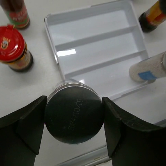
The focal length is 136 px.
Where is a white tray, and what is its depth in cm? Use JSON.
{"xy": [51, 38], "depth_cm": 35.0}
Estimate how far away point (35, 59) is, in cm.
38.1
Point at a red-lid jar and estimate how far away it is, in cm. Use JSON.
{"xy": [7, 46], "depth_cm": 24.3}
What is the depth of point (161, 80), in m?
0.448
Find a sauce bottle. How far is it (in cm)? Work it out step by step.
Location: (16, 12)
Edges: (6, 15), (26, 9)
Apparent span = sqrt((26 - 6)^2 + (15 - 9)^2) = 21 px
True span: about 4.8 cm
Distance = focal length * true span / apparent span = 136 * 4.8 / 21 = 31.1 cm
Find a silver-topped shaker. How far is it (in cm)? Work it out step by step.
Location: (74, 121)
Edges: (46, 106), (103, 120)
Apparent span = sqrt((103 - 46)^2 + (120 - 106)^2) = 59 px
True span: about 5.5 cm
Distance = focal length * true span / apparent span = 136 * 5.5 / 59 = 12.7 cm
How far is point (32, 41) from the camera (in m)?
0.385
